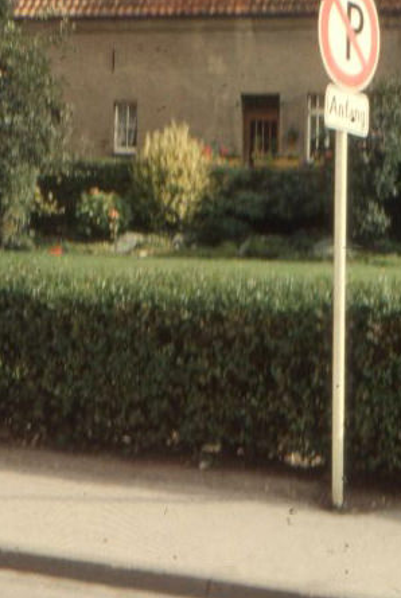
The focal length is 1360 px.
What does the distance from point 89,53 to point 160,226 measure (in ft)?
22.9

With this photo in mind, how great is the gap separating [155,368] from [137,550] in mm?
1984

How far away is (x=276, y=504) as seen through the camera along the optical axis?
8.24 metres

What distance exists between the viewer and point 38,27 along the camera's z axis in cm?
3383

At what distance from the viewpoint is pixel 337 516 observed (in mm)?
8022

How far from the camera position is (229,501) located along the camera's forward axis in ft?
27.1

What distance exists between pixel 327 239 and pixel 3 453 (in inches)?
717

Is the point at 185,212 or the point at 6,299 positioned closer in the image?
the point at 6,299

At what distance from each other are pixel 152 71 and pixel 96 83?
4.88ft

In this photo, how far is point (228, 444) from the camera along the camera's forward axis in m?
8.96

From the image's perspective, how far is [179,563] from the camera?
6.94m

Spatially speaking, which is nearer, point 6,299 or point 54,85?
point 6,299

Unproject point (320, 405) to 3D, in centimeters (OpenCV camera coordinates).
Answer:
(75, 66, 863)

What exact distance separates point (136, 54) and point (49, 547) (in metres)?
27.3

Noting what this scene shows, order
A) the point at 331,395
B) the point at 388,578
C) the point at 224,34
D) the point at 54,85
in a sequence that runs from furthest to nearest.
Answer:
the point at 224,34, the point at 54,85, the point at 331,395, the point at 388,578

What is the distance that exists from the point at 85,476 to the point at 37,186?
21.3 m

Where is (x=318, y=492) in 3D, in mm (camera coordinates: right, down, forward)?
(722, 1187, 8505)

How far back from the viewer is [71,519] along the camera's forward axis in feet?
25.5

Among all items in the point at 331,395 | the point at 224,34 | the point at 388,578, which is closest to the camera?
the point at 388,578

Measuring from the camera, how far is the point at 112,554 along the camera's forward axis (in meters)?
7.05

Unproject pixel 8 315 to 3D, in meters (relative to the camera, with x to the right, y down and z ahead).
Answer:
(-1.32, 0.11, 9.37)

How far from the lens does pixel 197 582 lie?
6760 millimetres

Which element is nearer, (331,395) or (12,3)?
(331,395)
